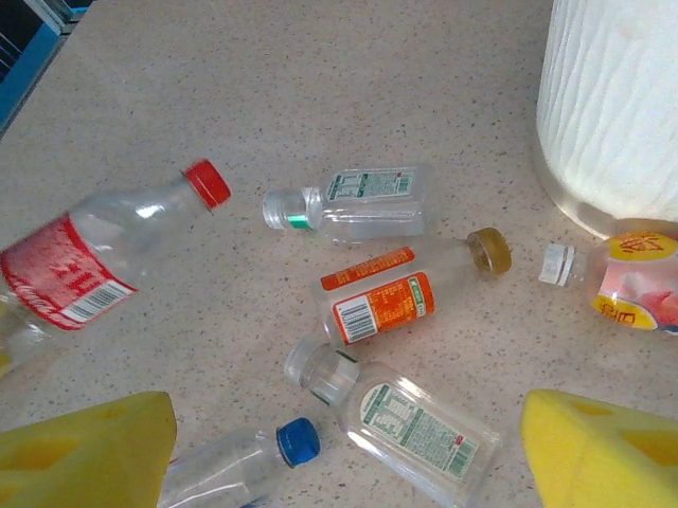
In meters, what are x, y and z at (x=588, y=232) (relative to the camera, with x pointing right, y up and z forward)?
(0.213, 0.022, 0.354)

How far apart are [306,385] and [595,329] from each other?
0.753ft

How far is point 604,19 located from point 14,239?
25.18 inches

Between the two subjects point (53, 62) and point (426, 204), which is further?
point (53, 62)

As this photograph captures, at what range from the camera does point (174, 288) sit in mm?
431

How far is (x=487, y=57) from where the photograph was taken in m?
0.458

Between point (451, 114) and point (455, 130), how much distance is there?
22 millimetres

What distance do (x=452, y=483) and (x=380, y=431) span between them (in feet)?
0.174

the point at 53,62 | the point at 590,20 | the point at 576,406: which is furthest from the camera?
the point at 53,62

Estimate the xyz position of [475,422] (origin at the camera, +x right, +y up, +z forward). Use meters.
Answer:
(0.094, -0.115, 0.287)

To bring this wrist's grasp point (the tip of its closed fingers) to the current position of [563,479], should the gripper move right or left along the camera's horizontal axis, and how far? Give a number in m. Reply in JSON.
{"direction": "right", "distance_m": 0.041}

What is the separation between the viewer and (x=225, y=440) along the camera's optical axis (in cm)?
32.5

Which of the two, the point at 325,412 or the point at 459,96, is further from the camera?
the point at 459,96

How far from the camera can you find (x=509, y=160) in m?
0.400

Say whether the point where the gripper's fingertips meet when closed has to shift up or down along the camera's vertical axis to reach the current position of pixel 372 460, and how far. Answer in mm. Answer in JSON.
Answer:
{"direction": "down", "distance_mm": 123}

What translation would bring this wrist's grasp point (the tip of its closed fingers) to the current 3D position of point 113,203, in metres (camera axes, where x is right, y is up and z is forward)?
(-0.123, 0.064, 0.128)

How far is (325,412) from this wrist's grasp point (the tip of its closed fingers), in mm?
269

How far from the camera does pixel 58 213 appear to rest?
52.0cm

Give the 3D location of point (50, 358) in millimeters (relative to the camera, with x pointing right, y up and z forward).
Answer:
(-306, -105, 432)

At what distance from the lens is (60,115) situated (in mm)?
605

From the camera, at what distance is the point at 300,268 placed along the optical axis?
0.405 metres

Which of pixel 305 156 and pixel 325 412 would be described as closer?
pixel 325 412

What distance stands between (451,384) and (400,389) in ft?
0.224

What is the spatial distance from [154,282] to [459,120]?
1.199 ft

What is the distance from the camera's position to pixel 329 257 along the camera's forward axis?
0.403m

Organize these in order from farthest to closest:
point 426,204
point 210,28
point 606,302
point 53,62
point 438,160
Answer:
point 53,62
point 210,28
point 438,160
point 426,204
point 606,302

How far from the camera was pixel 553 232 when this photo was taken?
1.184 feet
